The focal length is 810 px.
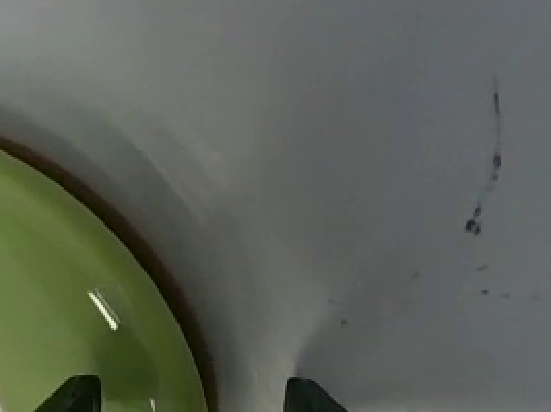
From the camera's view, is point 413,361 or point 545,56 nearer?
point 545,56

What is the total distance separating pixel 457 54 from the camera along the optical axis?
0.402ft

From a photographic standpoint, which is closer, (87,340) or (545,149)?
(545,149)

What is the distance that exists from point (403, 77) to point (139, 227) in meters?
0.054

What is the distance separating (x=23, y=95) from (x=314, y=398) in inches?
2.91

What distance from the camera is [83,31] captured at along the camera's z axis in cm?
13.7

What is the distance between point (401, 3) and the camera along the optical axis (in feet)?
0.401

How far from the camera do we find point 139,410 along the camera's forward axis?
149 mm

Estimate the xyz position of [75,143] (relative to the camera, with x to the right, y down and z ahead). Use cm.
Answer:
(-3.6, -1.1, 14.4)

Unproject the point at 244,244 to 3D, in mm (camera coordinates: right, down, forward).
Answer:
(-6, 7, 142)

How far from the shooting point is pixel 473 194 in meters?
0.129

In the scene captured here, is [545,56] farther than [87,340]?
No

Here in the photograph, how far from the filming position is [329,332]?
0.143m

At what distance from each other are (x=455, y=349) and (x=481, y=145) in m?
0.035

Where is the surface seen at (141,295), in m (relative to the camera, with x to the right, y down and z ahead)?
(-0.024, 0.016, 0.141)

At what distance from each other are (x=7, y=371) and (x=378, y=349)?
73mm

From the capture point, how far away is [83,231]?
0.457ft

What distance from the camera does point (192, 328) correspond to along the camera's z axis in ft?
0.497

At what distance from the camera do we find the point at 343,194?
13.4cm

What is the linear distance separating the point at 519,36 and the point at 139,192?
0.067m
